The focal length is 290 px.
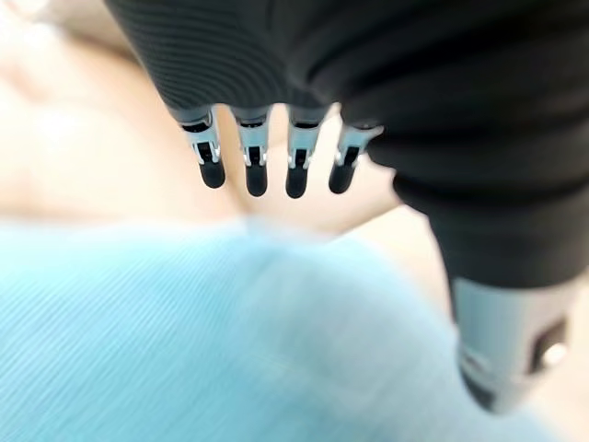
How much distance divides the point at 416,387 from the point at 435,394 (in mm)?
10

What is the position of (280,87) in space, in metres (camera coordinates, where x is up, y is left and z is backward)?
(0.040, 0.006, -0.077)

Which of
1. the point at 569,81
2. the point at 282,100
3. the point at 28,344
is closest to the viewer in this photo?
the point at 569,81

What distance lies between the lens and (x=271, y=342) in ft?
0.501

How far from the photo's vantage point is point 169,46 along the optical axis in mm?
65

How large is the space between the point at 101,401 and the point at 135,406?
0.55 inches

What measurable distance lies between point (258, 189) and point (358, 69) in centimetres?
14.4

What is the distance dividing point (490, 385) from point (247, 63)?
110mm

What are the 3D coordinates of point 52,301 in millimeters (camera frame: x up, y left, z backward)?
(-30, 116, -135)

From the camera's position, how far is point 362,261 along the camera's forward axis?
194mm

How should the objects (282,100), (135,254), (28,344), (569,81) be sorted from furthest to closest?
1. (135,254)
2. (28,344)
3. (282,100)
4. (569,81)

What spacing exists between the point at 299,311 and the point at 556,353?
11.2 centimetres

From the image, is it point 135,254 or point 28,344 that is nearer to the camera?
point 28,344

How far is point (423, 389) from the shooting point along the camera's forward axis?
150 mm

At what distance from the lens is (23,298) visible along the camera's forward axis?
5.16 inches

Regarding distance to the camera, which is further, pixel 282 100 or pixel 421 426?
pixel 421 426

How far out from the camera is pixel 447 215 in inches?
2.45

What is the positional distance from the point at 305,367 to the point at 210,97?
0.420ft

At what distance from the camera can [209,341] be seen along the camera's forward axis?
146mm

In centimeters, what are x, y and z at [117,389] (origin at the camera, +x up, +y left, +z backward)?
(-6.6, 8.0, -12.5)

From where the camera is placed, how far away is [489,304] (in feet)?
0.227

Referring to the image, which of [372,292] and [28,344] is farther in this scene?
[372,292]

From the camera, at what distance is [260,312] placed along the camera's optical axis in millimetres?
161
